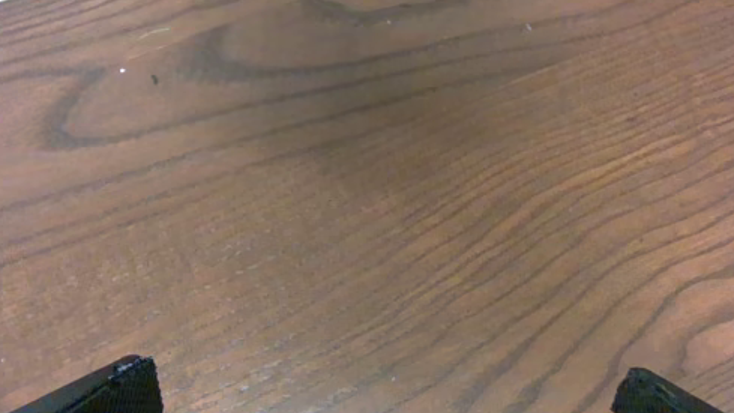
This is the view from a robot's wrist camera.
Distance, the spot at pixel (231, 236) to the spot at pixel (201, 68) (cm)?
10.2 centimetres

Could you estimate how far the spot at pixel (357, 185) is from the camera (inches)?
Close to 10.8 inches.

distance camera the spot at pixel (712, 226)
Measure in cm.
It's 27.0 centimetres away.

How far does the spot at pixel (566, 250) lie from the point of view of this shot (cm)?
It's roughly 26.7 centimetres from the lens.

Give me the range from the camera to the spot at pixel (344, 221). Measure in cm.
It's 27.0 centimetres away.

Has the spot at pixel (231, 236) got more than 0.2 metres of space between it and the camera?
yes

